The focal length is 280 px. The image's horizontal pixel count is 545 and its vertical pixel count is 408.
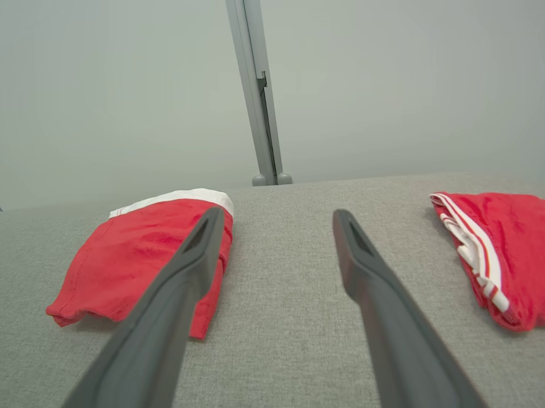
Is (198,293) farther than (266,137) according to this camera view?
No

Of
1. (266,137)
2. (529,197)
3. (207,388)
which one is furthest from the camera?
(266,137)

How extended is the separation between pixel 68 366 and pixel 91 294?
0.196 ft

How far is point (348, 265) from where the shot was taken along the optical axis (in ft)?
0.277

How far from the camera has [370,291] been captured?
73mm

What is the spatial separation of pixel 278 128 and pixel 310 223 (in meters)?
0.396

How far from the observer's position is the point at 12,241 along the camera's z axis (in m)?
0.423

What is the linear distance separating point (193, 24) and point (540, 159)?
84.5 cm

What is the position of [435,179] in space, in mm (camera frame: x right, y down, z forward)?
(243, -37, 406)

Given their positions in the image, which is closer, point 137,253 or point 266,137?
point 137,253

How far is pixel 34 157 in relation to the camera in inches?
32.49

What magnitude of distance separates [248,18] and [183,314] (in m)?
0.642

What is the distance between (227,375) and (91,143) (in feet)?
2.606

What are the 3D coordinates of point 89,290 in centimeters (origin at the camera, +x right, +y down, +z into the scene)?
(-15.9, 7.6, 24.3)

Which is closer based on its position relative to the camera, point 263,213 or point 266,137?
point 263,213

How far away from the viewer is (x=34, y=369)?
231mm

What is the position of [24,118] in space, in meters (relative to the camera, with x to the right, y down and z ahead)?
(-0.687, -0.238, 0.759)

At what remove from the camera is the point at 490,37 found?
1.660 ft

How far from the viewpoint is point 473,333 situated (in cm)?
20.1

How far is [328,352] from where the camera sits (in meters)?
0.207

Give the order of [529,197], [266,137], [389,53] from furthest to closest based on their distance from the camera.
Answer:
[266,137] > [389,53] > [529,197]

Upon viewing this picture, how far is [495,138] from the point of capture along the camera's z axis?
606mm

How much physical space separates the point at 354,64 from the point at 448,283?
0.495 metres
